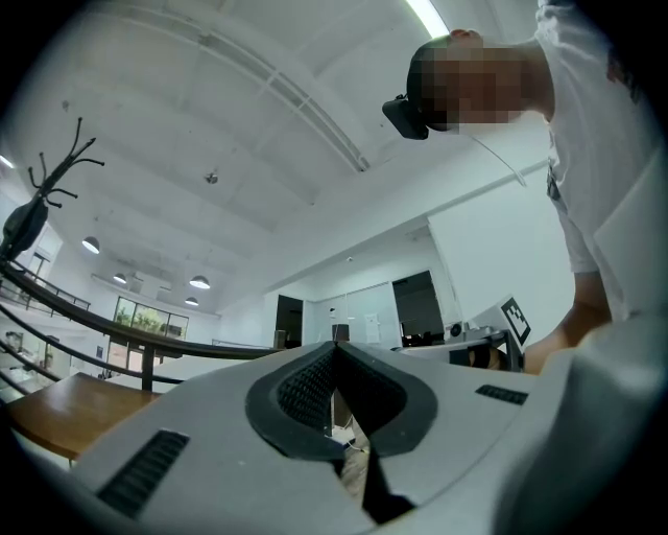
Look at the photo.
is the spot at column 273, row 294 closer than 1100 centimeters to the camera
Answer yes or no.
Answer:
Yes.
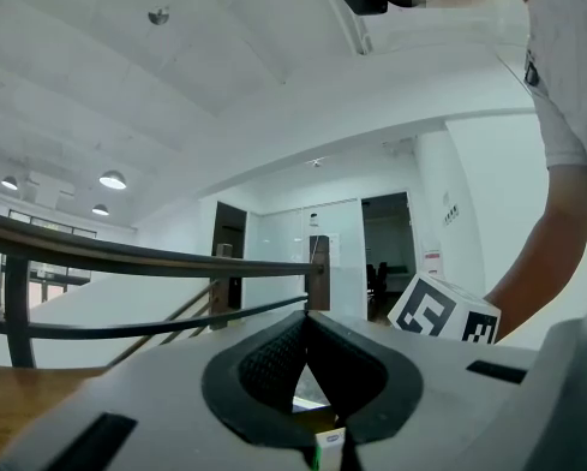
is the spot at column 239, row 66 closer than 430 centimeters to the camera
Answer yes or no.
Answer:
Yes.
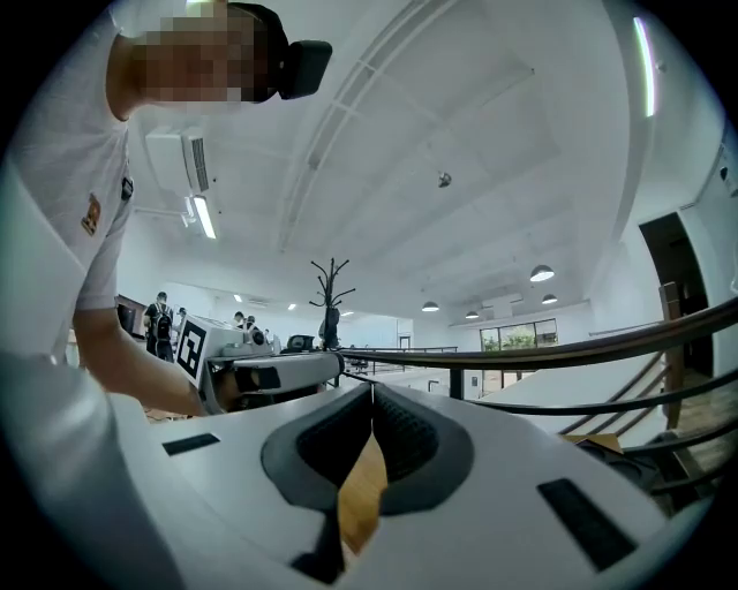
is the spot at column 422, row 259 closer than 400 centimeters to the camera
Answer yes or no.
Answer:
No.
